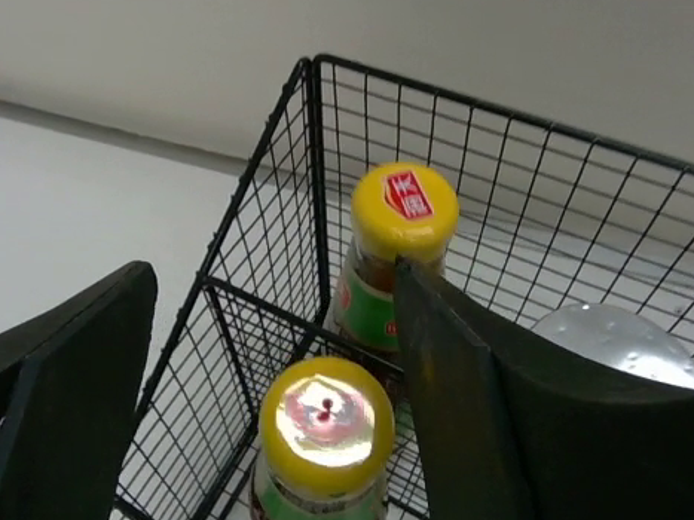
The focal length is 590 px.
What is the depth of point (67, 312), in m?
0.106
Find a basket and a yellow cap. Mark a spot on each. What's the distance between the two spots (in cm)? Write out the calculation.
Basket: at (679, 217), depth ≈ 40.3 cm
Yellow cap: at (326, 421), depth ≈ 13.9 cm
Gap across the image ≈ 26.3 cm
Depth gap = 40.3 - 13.9 = 26.4 cm
Total distance = √(gap across the image² + depth gap²) = √(26.3² + 26.4²) = 37.3 cm
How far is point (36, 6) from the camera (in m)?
0.479
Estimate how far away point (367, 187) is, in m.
0.184
